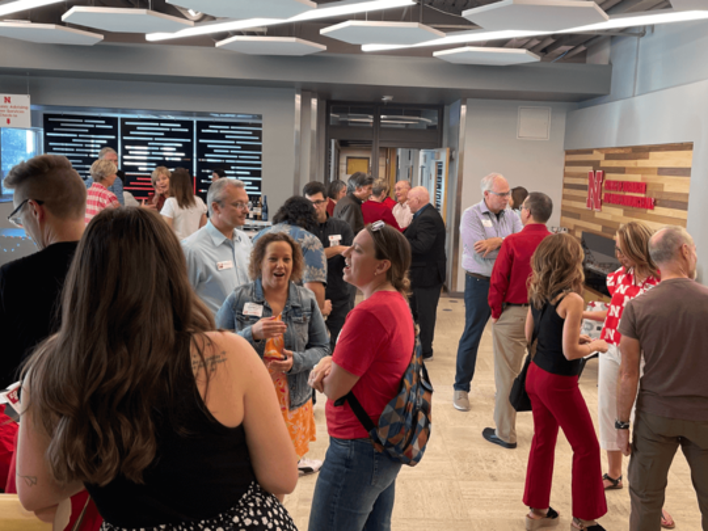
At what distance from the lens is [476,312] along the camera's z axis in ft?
16.9

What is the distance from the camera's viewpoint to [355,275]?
7.53ft

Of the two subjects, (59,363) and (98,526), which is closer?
(59,363)

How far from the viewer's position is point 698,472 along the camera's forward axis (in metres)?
2.64

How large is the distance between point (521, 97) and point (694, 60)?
3153 mm

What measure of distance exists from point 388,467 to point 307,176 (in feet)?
25.4

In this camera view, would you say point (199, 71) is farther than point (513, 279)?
Yes

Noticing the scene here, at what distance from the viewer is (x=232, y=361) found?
121 cm

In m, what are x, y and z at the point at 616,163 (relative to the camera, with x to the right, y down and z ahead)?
(2.92, -1.14, 7.27)

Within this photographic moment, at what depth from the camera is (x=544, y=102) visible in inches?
364

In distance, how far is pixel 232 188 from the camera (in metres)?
3.43

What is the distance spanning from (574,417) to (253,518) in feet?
7.10

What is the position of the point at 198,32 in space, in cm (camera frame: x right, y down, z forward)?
(-160, -241, 689)

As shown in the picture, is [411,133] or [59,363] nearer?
[59,363]

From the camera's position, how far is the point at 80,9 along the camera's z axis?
5.75 metres

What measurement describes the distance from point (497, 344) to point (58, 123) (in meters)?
7.83

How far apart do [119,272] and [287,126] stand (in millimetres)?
8527

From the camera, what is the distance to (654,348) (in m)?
2.60

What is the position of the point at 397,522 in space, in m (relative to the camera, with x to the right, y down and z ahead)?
(0.22, 1.30, 3.35)

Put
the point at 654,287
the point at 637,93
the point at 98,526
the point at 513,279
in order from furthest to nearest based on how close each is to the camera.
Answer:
the point at 637,93 → the point at 513,279 → the point at 654,287 → the point at 98,526

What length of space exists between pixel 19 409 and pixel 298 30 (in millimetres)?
9130

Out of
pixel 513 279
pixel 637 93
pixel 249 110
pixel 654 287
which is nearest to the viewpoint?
pixel 654 287

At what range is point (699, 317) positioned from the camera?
253cm
